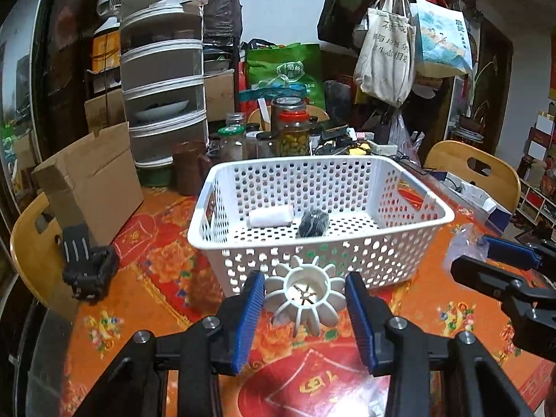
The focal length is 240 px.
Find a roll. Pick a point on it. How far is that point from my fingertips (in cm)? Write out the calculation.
Where the fingertips would meet: at (303, 276), depth: about 13.1 cm
Roll: at (271, 216), depth: about 40.6 cm
Ahead = object depth - fingertip depth = 40.6 - 13.1 = 27.5 cm
Right of the fingertips: about -5.6 cm
Down from the fingertips: about -3.2 cm
Distance = sqrt(ahead^2 + right^2 + down^2) = sqrt(27.5^2 + (-5.6)^2 + (-3.2)^2) = 28.2 cm
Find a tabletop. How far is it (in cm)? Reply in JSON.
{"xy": [163, 242], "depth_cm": 38.4}
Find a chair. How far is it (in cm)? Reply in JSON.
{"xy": [477, 172], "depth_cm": 70.7}
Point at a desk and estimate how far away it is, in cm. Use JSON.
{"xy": [163, 277], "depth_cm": 31.7}
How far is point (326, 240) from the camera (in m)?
0.217
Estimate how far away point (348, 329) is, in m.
0.268
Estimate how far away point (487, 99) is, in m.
1.796
